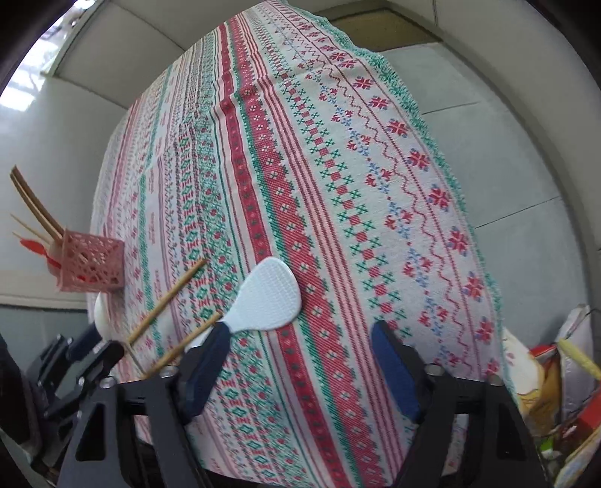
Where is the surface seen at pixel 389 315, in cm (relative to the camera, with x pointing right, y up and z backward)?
(5.2, -3.0, -12.7)

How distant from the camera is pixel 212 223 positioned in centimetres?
18.8

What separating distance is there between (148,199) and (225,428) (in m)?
0.277

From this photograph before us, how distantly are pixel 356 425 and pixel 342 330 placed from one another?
0.231 ft

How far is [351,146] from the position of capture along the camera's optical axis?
0.472ft

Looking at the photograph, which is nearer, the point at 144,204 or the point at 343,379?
the point at 343,379

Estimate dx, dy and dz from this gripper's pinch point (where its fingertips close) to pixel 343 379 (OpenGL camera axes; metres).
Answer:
(0.026, -0.038, -0.005)

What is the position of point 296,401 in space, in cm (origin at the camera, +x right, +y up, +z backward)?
(-0.4, -9.7, -14.4)

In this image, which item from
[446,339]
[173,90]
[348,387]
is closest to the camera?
[446,339]

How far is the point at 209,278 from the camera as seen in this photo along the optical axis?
0.602 ft

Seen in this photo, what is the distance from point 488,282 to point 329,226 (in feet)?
0.367

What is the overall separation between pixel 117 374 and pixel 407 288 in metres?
0.419

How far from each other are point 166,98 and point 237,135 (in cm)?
29.0

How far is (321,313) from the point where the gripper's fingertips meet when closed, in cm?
1.9

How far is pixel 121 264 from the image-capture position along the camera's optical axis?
9.92 inches

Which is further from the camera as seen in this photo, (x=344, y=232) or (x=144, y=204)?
(x=144, y=204)

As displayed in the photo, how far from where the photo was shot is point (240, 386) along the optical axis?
164 millimetres

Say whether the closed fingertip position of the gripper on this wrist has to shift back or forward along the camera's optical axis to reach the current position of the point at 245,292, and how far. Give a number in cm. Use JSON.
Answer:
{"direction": "forward", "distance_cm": 3.4}

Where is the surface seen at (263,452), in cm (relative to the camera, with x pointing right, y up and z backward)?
(-3.4, -16.5, -15.1)

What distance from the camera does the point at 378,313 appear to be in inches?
5.11

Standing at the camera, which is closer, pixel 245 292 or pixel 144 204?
pixel 245 292

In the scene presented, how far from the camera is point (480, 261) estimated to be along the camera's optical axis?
11.3 cm

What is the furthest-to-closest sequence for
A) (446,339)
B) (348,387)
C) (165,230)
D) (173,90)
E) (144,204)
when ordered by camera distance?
1. (173,90)
2. (144,204)
3. (165,230)
4. (348,387)
5. (446,339)

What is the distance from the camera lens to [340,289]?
141mm

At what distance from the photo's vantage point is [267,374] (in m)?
0.156

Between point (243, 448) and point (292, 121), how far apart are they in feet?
0.958

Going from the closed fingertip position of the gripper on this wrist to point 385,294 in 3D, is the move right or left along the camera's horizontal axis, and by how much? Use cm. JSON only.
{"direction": "right", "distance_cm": 4.8}
